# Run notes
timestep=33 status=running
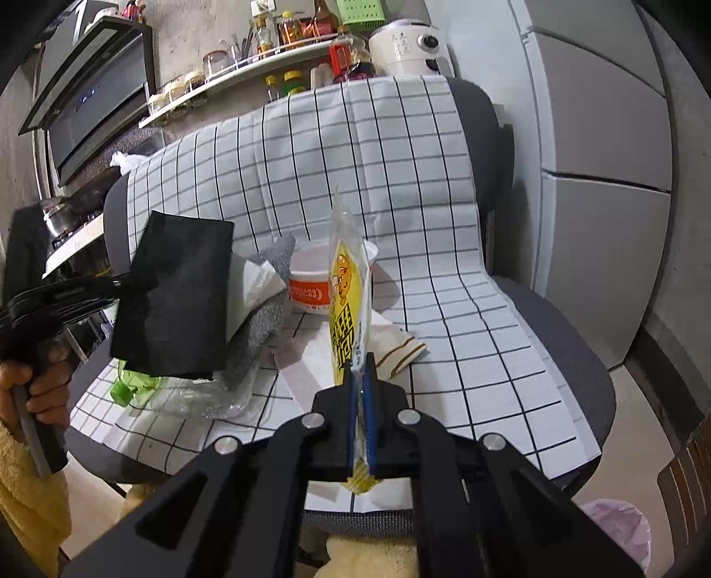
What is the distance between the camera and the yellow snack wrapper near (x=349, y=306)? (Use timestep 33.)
Estimated at 5.6 inches.
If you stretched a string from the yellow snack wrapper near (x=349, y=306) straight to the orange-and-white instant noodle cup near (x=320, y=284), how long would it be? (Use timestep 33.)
Just about 7.6 inches.
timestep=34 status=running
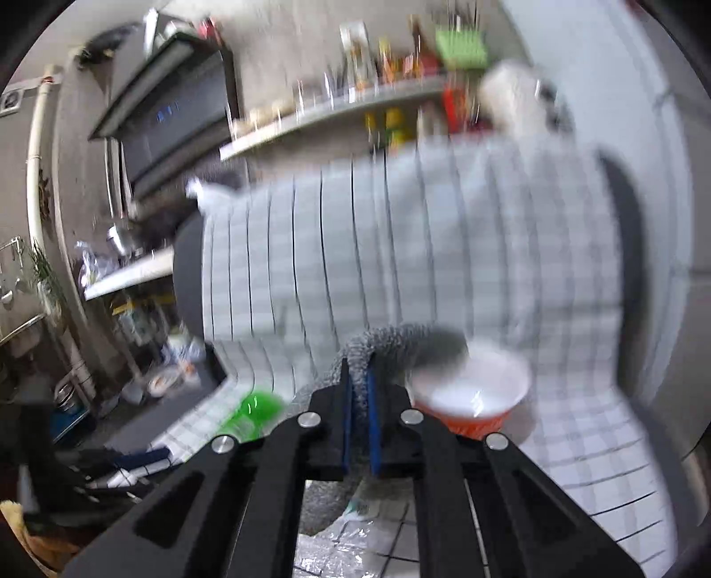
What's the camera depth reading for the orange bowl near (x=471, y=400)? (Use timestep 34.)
9.5 inches.
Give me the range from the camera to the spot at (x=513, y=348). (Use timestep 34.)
12.5 inches.
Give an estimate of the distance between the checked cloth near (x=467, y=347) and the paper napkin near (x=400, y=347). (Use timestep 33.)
roughly 2.8 inches
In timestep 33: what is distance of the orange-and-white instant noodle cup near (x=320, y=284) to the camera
Maybe 13.0 inches.
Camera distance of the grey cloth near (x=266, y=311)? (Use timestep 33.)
10.9 inches, roughly.
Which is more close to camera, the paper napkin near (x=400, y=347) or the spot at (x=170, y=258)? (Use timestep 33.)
The closer one is the spot at (x=170, y=258).
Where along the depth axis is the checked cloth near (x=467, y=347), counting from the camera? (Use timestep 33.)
That's 10.6 inches.
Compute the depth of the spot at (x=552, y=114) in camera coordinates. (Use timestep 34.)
15.0 inches from the camera.
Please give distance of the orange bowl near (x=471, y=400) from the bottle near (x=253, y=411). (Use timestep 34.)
roughly 10.0 inches
